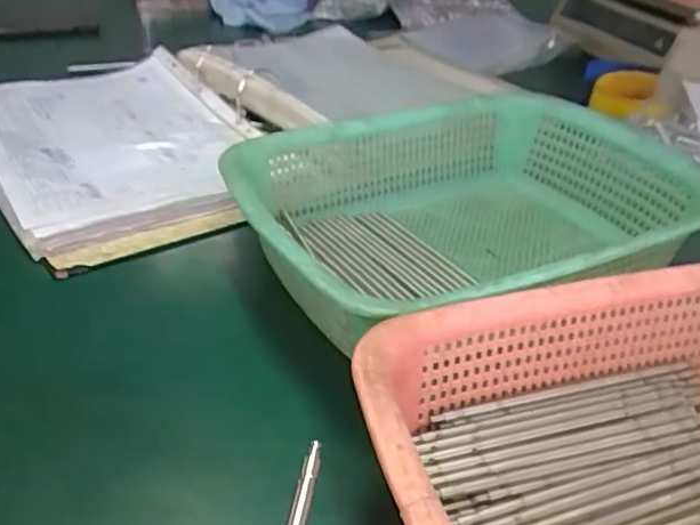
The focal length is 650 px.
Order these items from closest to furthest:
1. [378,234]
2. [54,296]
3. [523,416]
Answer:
[523,416]
[54,296]
[378,234]

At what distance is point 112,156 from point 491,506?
15.70 inches

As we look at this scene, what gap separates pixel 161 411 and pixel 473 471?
16.5cm

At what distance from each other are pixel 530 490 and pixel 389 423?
96mm

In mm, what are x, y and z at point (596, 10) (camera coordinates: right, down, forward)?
(349, -357, 941)

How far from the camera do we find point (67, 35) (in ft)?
2.617

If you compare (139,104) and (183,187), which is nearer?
(183,187)

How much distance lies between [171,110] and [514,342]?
1.399ft

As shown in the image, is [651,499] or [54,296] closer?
[651,499]

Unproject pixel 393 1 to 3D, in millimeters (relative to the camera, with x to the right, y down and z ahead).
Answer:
(66, -402, 1008)

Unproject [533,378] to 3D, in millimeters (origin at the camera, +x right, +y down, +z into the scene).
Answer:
(96, 61, 348)

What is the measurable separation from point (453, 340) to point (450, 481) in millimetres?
65

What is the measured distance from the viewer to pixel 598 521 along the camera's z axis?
0.293 meters

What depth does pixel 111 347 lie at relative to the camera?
0.384 meters

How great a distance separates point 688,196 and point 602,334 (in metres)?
0.152

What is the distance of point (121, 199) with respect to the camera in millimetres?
480

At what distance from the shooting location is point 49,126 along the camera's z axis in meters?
0.559

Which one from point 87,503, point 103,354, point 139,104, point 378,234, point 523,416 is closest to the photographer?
point 87,503

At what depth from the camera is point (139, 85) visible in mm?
658

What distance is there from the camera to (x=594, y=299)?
0.343 m

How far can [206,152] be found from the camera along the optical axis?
1.838ft

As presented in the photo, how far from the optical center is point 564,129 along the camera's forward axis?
0.520m

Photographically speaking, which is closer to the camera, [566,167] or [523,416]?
[523,416]
